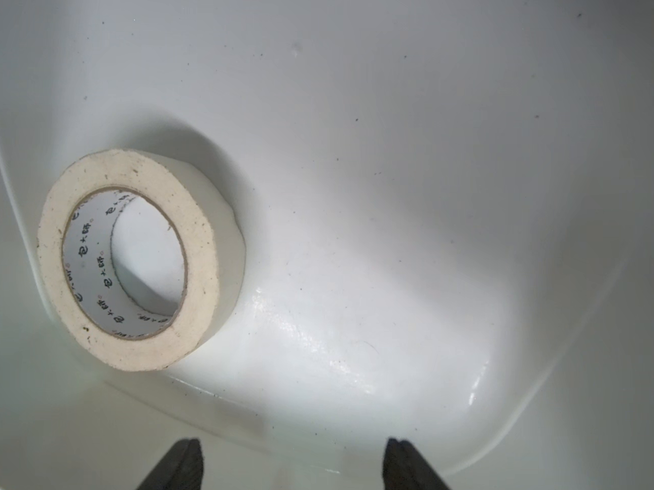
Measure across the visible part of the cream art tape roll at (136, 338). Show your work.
Real size ~ 10.6 cm
Edge pixels: (71, 165), (204, 340)
Size in pixels = sqrt((204 - 71)**2 + (340 - 165)**2) = 220 px
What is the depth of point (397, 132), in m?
0.17
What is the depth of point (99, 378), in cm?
22.5
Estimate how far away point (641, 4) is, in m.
0.14
